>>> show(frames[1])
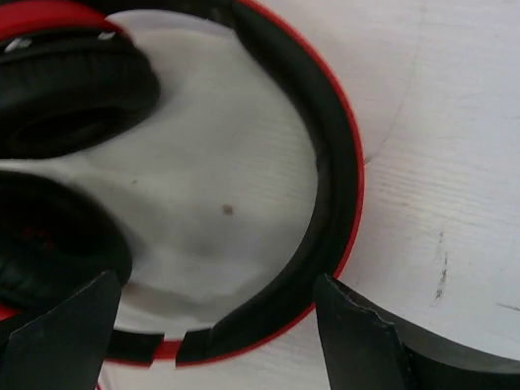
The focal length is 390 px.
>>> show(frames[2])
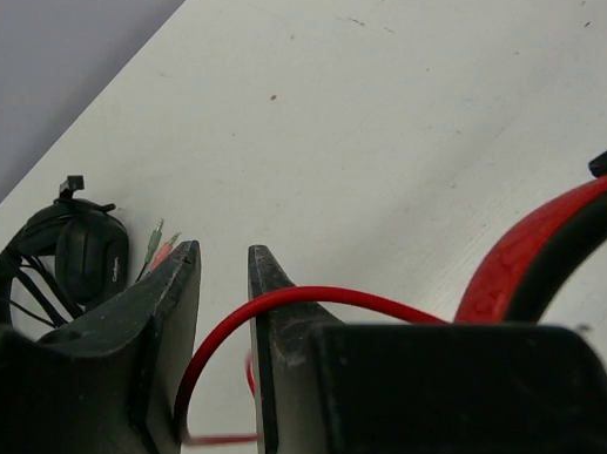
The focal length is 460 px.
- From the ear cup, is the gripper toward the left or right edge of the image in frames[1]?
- Right
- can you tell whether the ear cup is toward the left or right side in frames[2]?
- Left
